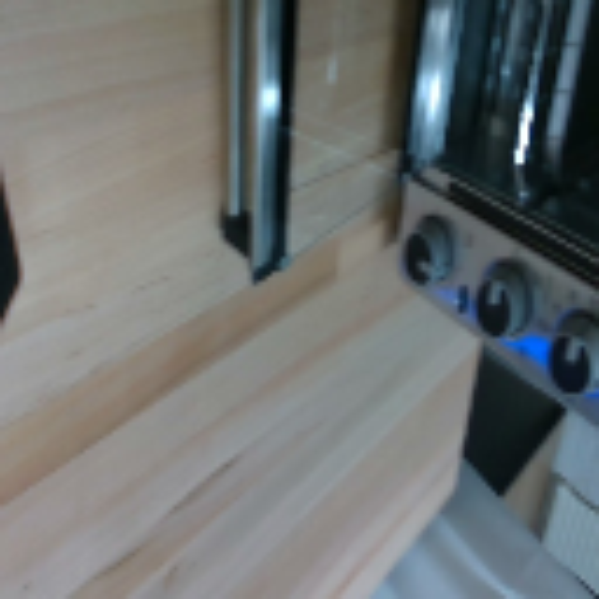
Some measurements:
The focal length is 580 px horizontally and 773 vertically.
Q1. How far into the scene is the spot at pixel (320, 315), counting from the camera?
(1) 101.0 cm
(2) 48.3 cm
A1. 2

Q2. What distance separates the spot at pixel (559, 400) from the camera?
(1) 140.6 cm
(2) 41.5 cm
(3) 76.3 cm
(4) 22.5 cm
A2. 2

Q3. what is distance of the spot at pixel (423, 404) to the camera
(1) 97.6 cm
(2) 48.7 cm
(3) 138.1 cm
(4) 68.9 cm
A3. 4

